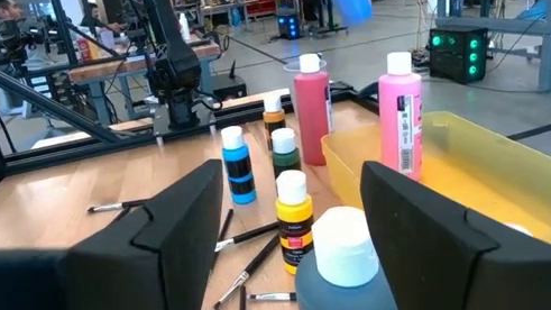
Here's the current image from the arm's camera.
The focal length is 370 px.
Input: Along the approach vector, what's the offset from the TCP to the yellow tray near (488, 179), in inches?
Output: 11.2
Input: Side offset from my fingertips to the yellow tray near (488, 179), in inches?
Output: right by 10.3
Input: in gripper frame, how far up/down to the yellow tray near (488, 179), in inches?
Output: down by 6.7
